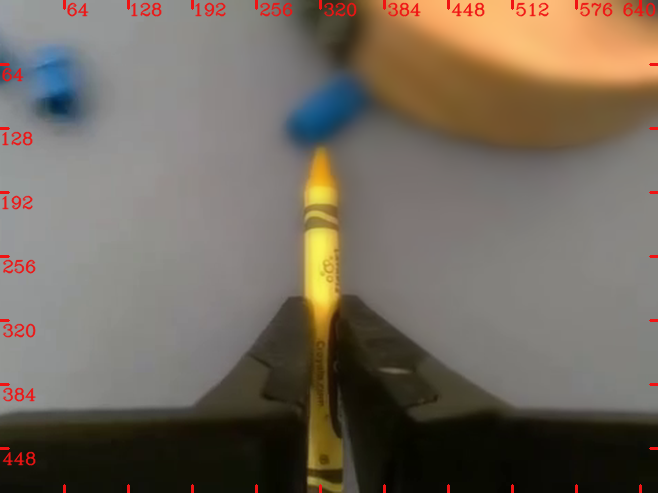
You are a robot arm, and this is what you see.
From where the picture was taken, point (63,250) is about 4.4 in away.
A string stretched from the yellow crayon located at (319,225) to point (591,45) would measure 2.9 in.
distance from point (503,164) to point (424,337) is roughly 2.1 in
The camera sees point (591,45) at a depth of 4.1 in.
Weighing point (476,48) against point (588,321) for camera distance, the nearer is point (476,48).
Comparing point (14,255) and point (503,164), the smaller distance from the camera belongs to point (14,255).
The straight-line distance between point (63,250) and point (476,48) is 4.4 in.
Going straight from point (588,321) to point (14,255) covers 6.0 in.
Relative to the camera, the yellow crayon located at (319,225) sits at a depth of 4.4 in.
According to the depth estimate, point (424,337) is 4.6 in from the camera.
